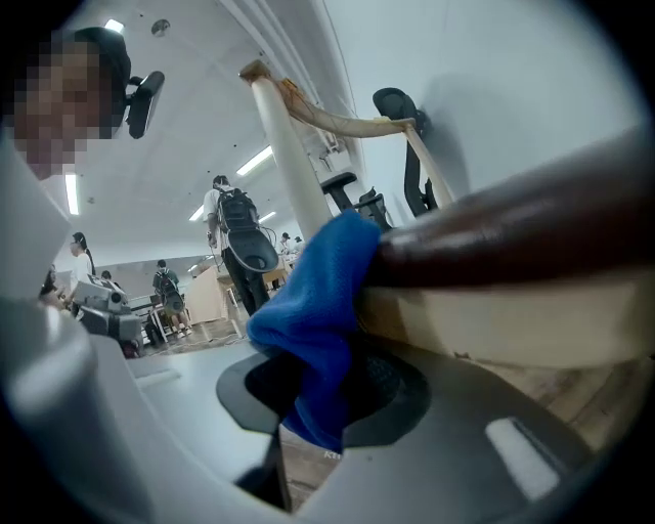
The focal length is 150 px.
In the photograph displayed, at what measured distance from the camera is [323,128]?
0.237 meters

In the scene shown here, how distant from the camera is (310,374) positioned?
2.94 inches

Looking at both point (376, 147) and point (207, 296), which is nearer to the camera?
point (207, 296)

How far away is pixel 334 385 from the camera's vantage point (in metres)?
0.072

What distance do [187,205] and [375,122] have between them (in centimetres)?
555.6

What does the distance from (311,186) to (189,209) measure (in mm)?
5778

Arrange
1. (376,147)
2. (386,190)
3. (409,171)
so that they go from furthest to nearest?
1. (386,190)
2. (376,147)
3. (409,171)

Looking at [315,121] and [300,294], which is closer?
[300,294]

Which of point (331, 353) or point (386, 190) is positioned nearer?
point (331, 353)

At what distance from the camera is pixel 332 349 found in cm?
7.5

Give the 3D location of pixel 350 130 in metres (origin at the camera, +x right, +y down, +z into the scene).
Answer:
(0.048, -0.263, 0.266)

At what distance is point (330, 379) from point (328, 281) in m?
0.053

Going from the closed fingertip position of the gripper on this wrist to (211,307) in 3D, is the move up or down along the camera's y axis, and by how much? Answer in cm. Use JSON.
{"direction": "down", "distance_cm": 47.8}

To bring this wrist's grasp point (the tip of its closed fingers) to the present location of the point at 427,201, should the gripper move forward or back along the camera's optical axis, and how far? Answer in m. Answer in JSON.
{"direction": "forward", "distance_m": 0.503}

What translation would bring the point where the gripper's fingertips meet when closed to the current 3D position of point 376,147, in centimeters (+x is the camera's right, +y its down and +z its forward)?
(66.9, -154.3, 168.6)

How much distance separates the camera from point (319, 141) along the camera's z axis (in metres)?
3.574

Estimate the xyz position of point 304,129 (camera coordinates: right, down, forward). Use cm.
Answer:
(-54.1, -307.8, 307.6)

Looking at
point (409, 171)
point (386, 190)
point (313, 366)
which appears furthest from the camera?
point (386, 190)

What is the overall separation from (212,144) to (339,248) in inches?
167.02

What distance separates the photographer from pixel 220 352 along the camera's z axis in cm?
6.3

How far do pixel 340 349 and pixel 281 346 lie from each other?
0.031 metres

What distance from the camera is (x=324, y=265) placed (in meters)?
0.079

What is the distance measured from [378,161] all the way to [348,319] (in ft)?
8.307

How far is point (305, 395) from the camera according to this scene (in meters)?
0.074

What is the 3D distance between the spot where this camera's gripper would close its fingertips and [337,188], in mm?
629

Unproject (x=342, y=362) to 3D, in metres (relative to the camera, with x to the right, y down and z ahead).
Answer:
(0.008, 0.056, 0.074)

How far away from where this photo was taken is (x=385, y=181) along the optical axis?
2172mm
